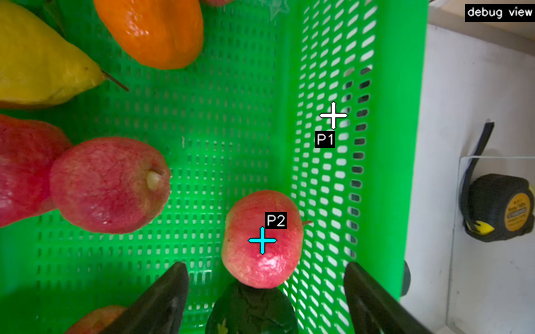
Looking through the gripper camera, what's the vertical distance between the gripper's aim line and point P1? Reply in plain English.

In the wrist camera image, the vertical offset of point P1 from the gripper's pointing line is 2.4 inches up.

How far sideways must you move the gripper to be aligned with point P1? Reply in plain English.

Relative to the jaws, the side-to-side position of point P1 is 1.7 inches to the right.

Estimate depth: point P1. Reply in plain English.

Along the camera's viewing axis, point P1 is 4.7 inches out.

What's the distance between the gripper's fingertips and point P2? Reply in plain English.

Measured at the fingertips, my distance to point P2 is 0.9 inches.

